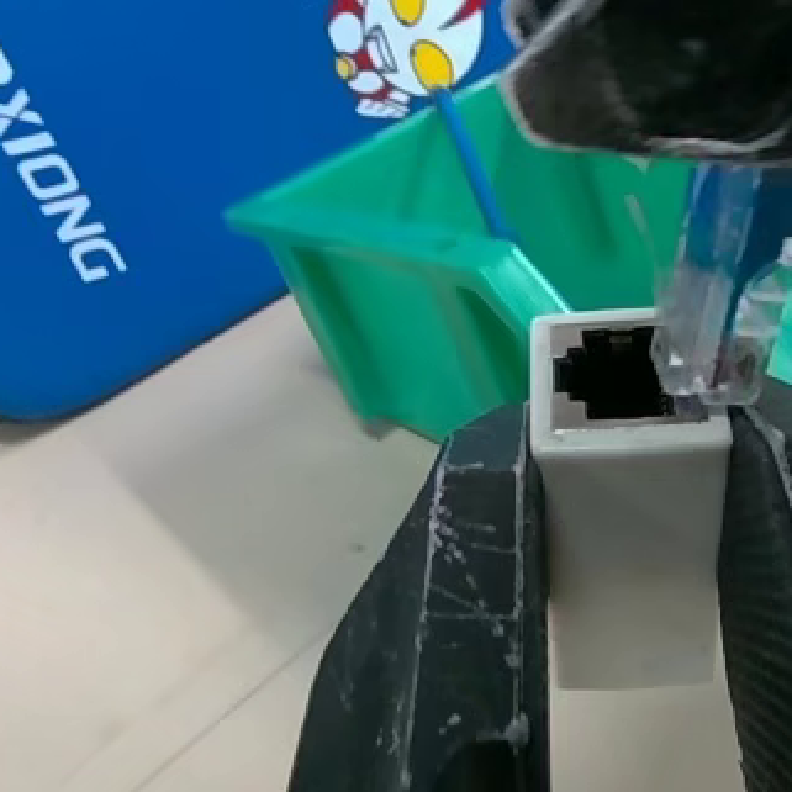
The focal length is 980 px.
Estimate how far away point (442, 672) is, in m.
0.061
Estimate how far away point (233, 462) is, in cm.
30.7
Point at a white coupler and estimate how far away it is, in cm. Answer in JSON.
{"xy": [620, 541], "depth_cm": 8.6}
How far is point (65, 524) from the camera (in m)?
0.308
